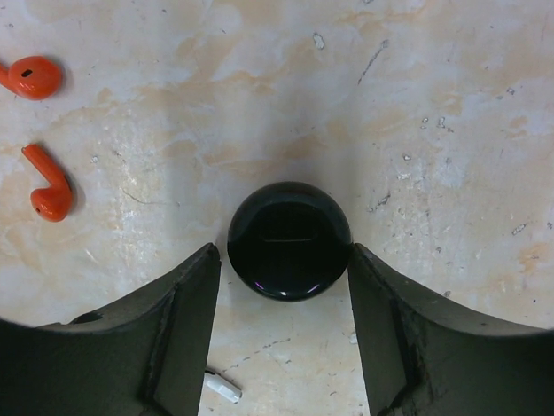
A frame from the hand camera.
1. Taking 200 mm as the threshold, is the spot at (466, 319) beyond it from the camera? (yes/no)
no
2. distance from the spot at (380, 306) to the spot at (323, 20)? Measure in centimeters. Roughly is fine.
10 cm
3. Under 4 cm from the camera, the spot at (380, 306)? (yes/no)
no
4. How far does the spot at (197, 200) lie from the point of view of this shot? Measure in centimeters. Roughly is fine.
15 cm
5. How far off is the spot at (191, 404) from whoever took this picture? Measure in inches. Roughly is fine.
4 in
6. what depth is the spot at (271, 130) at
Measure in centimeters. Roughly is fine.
14 cm
